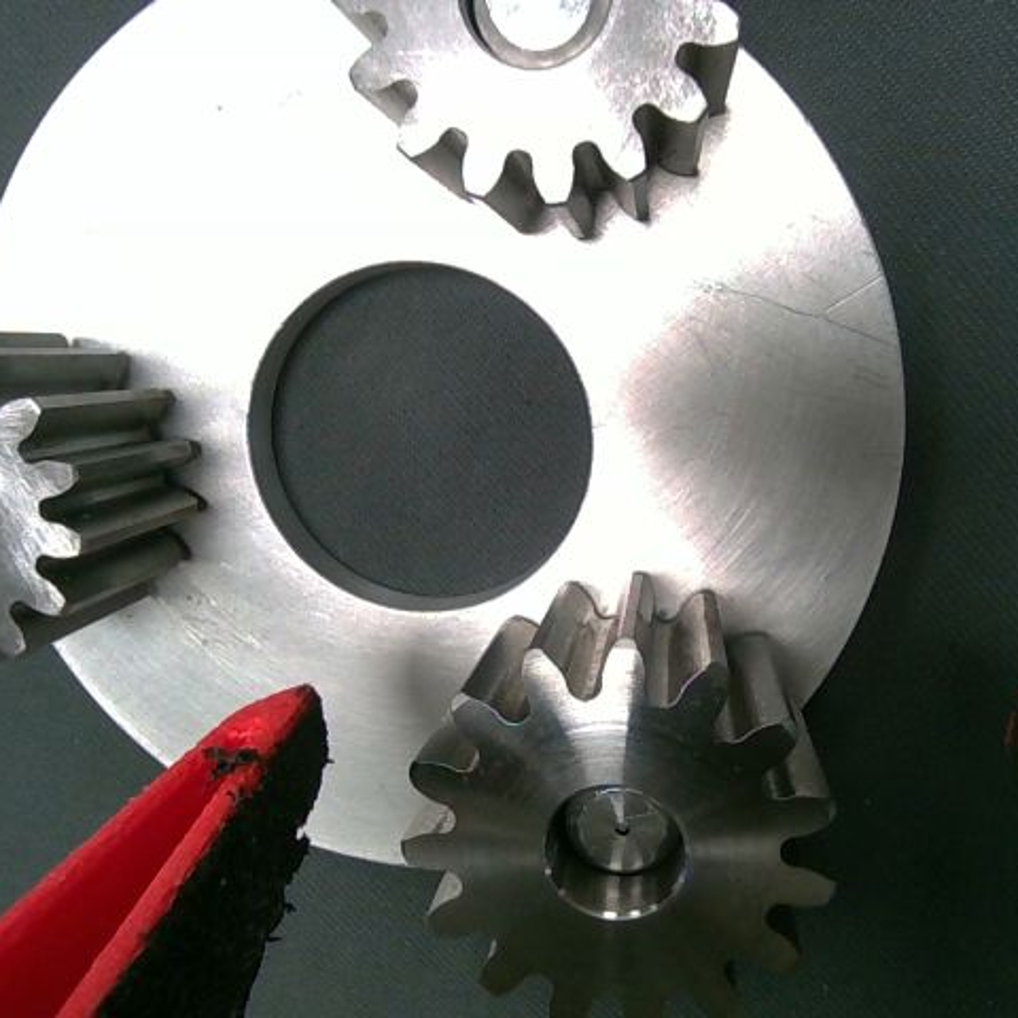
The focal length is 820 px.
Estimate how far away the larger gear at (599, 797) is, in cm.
9.5
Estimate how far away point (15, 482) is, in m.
0.094
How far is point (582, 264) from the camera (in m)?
0.112
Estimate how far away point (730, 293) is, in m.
0.112
